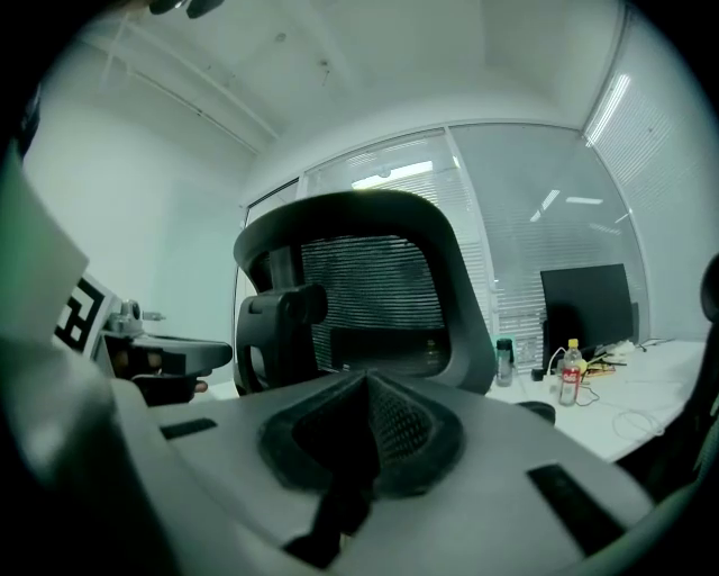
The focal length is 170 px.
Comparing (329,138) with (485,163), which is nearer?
(485,163)

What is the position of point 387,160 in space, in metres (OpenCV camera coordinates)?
(0.183, -0.985, 1.134)

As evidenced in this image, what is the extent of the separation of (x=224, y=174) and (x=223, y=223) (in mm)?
733

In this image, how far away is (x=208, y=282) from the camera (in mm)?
1428

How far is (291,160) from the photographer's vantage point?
1.55 m

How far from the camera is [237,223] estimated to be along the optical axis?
1.74m

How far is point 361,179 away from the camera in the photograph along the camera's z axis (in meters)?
1.20

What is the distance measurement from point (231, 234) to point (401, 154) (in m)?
1.99

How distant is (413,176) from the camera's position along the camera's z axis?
1.04m

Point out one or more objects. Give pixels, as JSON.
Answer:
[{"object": "backrest", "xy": [370, 286]}]

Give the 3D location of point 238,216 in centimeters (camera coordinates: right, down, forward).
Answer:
(-156.1, -88.0, 175.1)

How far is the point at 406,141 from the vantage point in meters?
1.08

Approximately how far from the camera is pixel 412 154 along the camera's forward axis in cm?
105.5

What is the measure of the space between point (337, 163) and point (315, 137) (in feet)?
2.11

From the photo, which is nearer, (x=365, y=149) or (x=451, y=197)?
(x=451, y=197)

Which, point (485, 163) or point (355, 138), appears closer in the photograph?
point (485, 163)

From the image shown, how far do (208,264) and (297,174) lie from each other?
1335mm

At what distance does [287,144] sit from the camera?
5.505 feet
